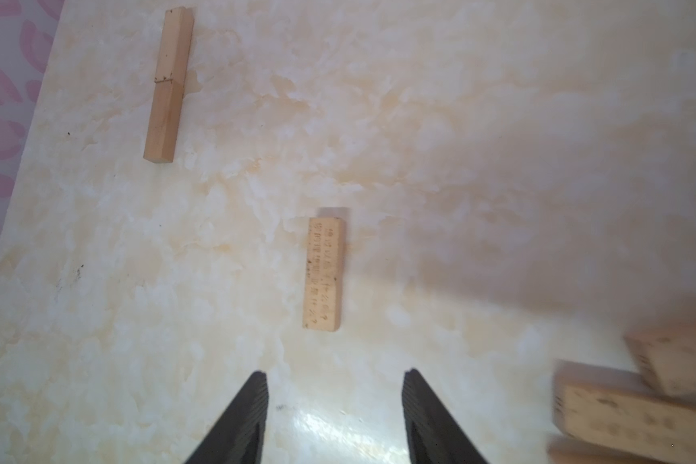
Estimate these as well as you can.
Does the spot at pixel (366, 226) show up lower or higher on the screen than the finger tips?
higher
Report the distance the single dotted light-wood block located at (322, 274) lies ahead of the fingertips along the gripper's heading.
roughly 0.102 m
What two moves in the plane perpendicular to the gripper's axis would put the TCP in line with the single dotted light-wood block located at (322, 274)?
left 0.007 m, down 0.027 m
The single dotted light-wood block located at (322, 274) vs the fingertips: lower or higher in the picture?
higher
